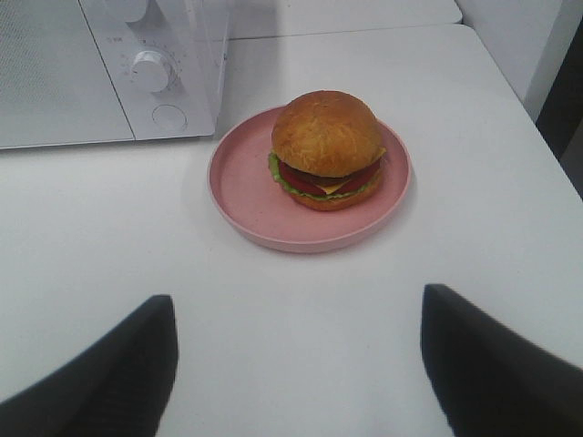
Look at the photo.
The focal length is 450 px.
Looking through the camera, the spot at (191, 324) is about 0.38 m away.
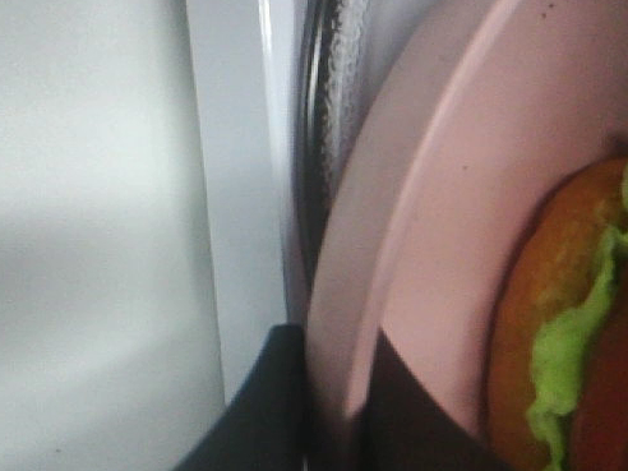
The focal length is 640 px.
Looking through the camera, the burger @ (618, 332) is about 0.12 m away.
